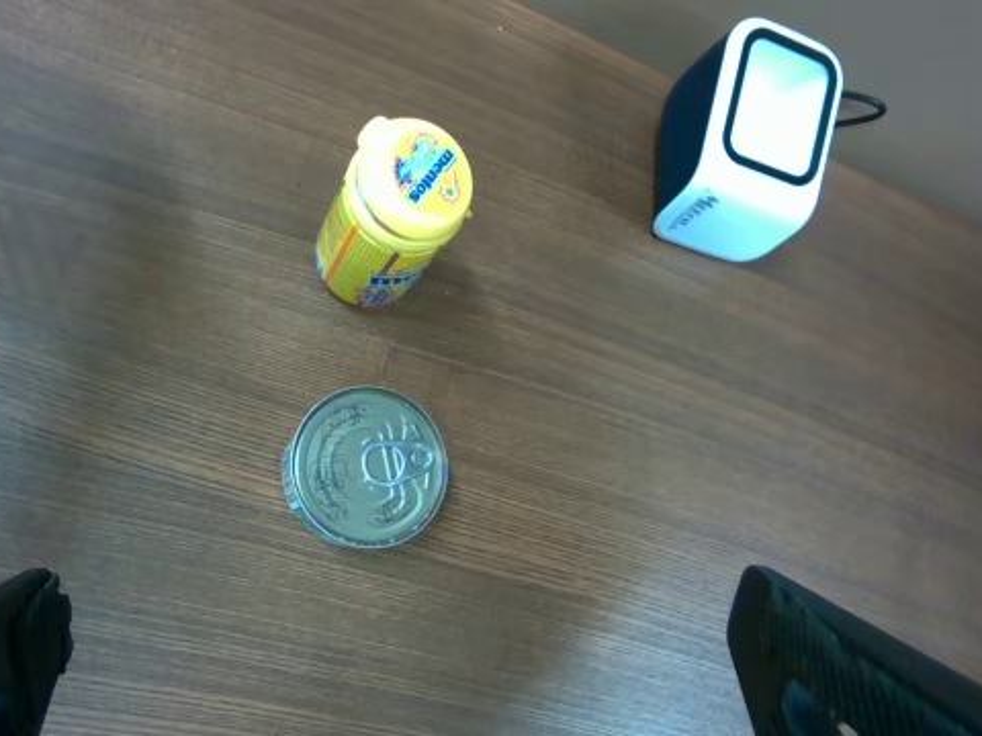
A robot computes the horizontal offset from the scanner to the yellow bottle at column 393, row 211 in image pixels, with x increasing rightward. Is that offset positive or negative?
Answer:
Negative.
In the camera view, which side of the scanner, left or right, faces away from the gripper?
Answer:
Right.
